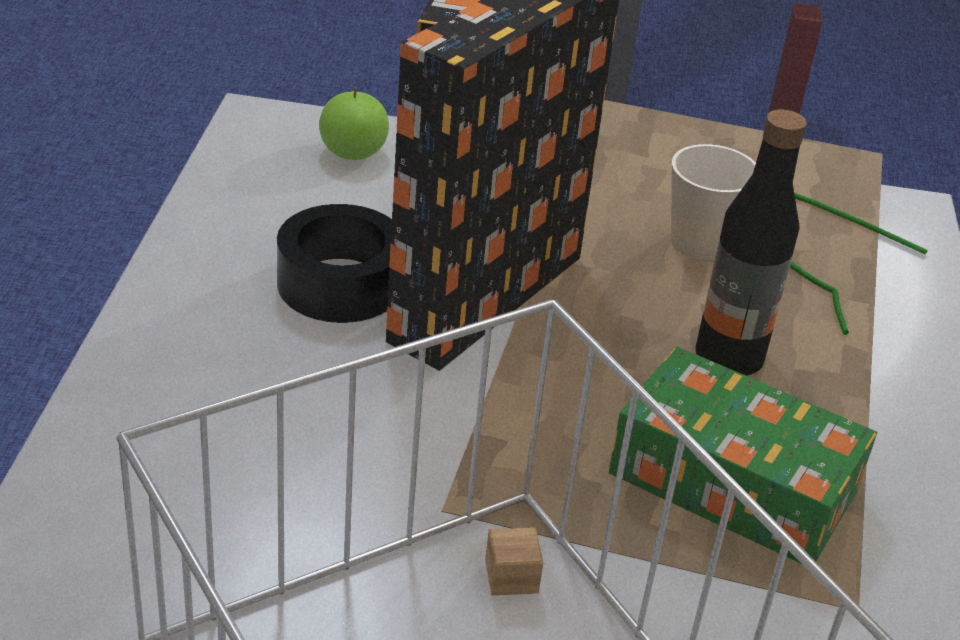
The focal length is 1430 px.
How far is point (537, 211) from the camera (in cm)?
120.6
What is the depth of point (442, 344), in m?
1.164
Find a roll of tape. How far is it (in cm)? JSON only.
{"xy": [329, 282], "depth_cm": 119.6}
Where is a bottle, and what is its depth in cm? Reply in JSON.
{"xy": [754, 253], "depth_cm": 113.0}
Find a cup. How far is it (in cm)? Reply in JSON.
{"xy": [703, 203], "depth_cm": 129.1}
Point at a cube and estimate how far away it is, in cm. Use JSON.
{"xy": [513, 561], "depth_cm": 97.7}
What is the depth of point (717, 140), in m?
1.516
